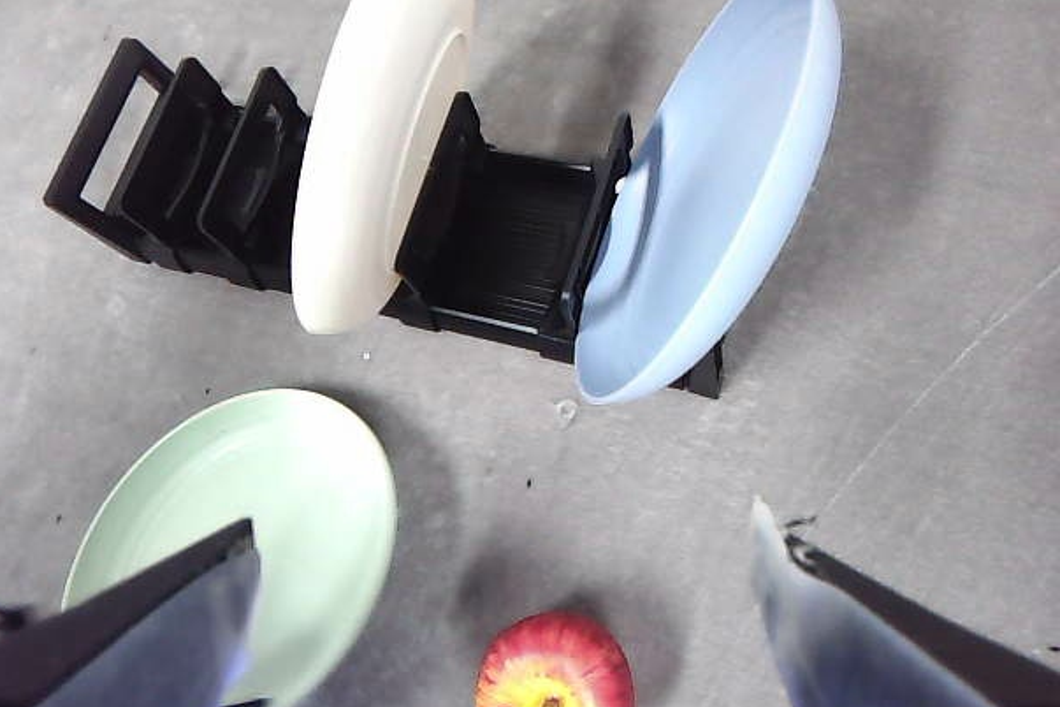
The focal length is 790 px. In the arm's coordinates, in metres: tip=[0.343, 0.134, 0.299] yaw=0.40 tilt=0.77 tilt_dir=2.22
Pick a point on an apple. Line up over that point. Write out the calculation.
Apple: pixel (554, 676)
Going straight down, the gripper lands at: (639, 646)
Offset right in the image ≈ -0.032 m
Offset up in the image ≈ -0.016 m
Image right, in the arm's axes = (cos(yaw), sin(yaw)) = (cos(0.40), sin(0.40)) = (0.921, 0.389)
Image up, in the arm's axes = (-sin(yaw), cos(yaw)) = (-0.389, 0.921)
Move = offset right × image right + offset up × image up = -0.032 × (0.921, 0.389) + (-0.016) × (-0.389, 0.921) = (-0.023, -0.027) m
Target = tip + move = (0.343, 0.134) + (-0.023, -0.027) = (0.320, 0.107) m
Distance to move = √((-0.023)² + (-0.027)²) = 0.035 m
Already lined up (within 0.02 m)? 0.035 ≥ 0.02, so no
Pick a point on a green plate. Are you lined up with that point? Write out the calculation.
Green plate: pixel (283, 459)
Going straight down, the gripper lands at: (639, 646)
Offset right in the image ≈ -0.202 m
Offset up in the image ≈ 0.104 m
Image right, in the arm's axes = (cos(yaw), sin(yaw)) = (cos(0.40), sin(0.40)) = (0.921, 0.389)
Image up, in the arm's axes = (-sin(yaw), cos(yaw)) = (-0.389, 0.921)
Move = offset right × image right + offset up × image up = -0.202 × (0.921, 0.389) + 0.104 × (-0.389, 0.921) = (-0.226, 0.017) m
Target = tip + move = (0.343, 0.134) + (-0.226, 0.017) = (0.117, 0.151) m
Distance to move = √((-0.226)² + 0.017²) = 0.227 m
Lined up (within 0.02 m)? 0.227 ≥ 0.02, so no
